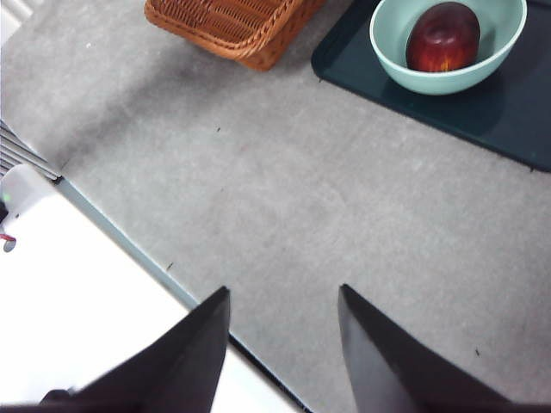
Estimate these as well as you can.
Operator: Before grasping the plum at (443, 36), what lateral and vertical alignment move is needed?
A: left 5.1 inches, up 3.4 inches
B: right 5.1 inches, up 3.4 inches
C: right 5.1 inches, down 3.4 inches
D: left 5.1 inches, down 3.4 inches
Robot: B
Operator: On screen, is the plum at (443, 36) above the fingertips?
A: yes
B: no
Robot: A
